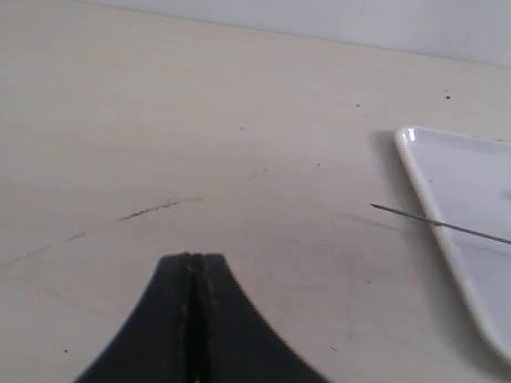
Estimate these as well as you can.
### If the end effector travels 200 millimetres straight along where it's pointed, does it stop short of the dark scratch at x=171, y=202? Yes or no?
Yes

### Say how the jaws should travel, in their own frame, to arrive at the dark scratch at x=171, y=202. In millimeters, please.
11 millimetres to the left / 102 millimetres down / 254 millimetres forward

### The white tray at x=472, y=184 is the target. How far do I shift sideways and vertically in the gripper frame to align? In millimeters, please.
246 millimetres to the right / 123 millimetres down

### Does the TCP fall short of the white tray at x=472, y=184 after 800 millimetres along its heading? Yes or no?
No

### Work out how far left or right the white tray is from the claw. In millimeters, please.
246 millimetres to the right

